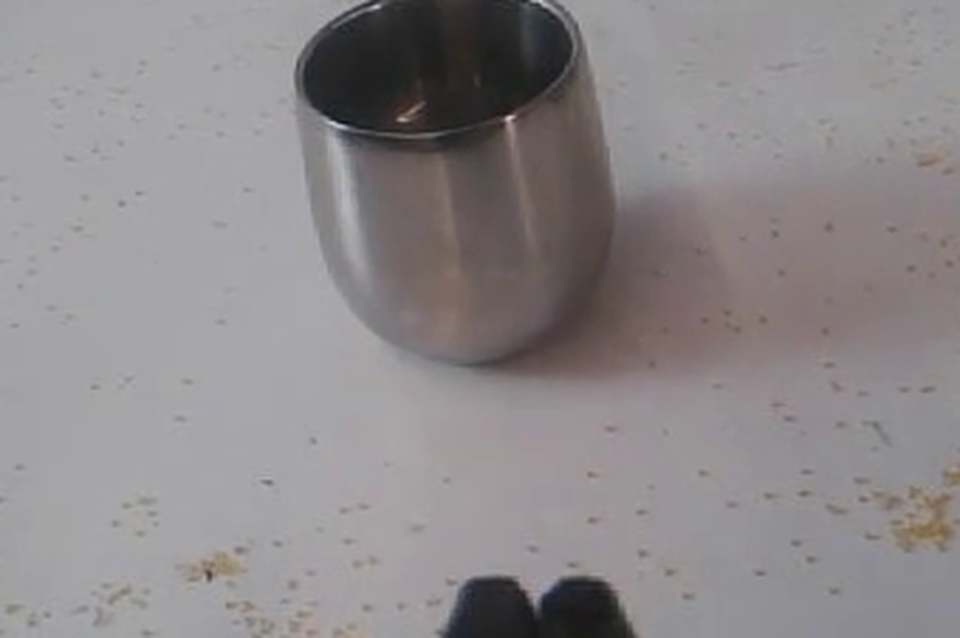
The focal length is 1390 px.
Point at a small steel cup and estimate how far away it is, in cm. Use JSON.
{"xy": [456, 162], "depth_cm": 30.3}
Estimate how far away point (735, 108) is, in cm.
42.4
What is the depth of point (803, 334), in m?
0.35
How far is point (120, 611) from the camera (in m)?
0.31
